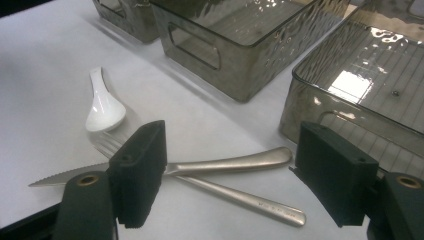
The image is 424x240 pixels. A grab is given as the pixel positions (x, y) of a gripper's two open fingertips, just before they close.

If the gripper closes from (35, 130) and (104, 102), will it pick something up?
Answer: No

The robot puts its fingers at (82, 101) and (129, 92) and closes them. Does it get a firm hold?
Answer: Yes

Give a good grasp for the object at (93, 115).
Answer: [[86, 101], [123, 92]]

